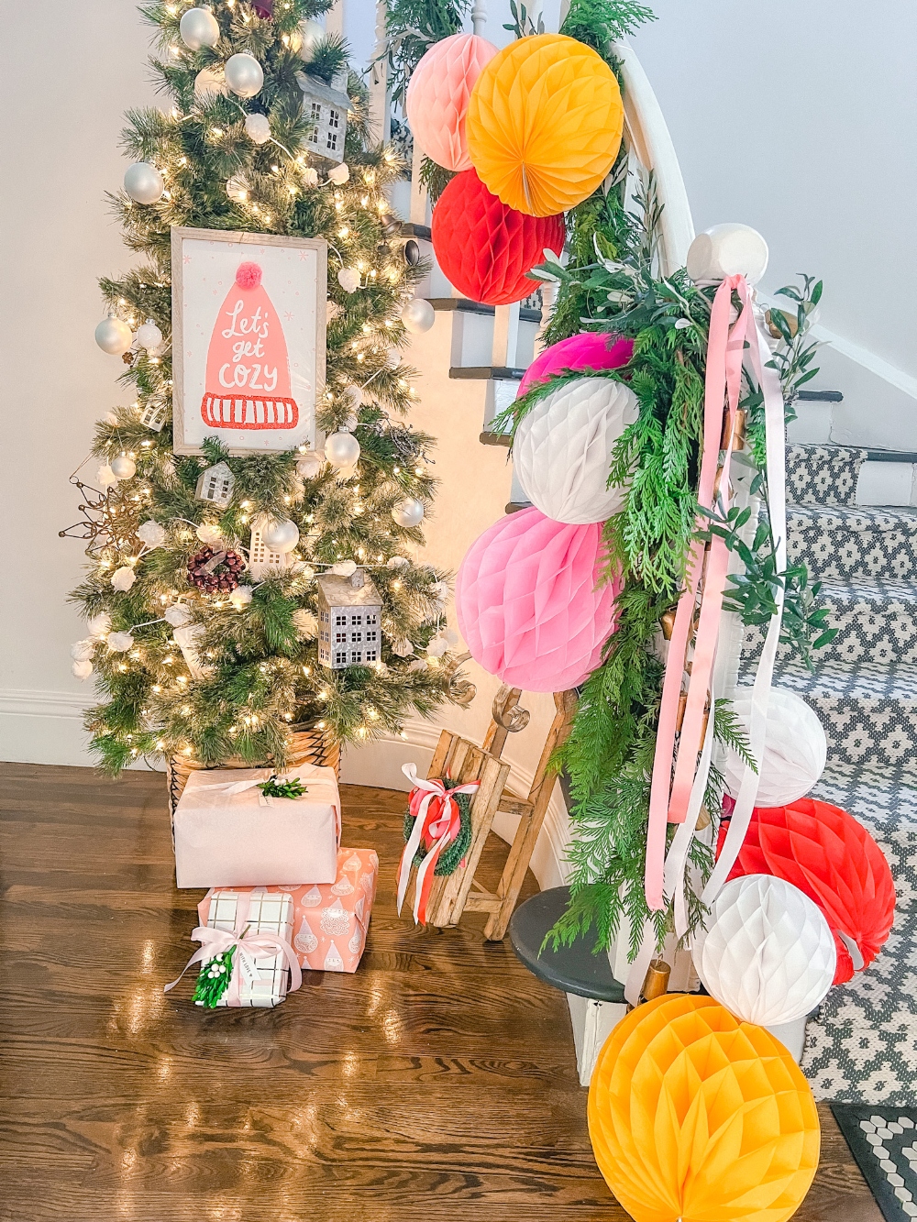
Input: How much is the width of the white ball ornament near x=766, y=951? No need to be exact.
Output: That'd be about 0.2m.
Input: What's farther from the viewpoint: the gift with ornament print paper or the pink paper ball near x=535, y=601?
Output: The gift with ornament print paper is the farther one.
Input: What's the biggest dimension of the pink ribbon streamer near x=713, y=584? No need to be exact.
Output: Approximately 0.8m.
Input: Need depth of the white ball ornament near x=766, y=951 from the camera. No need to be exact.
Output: That's 1.6m.
